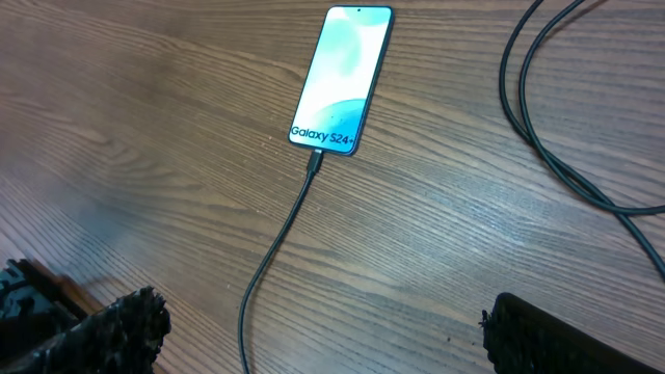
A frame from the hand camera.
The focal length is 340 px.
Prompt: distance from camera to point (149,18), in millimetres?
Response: 483

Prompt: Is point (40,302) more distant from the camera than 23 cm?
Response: Yes.

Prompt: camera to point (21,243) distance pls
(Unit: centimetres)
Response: 49.1

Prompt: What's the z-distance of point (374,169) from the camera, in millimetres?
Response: 319

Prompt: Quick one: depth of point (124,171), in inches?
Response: 17.3

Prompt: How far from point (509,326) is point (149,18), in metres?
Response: 0.574

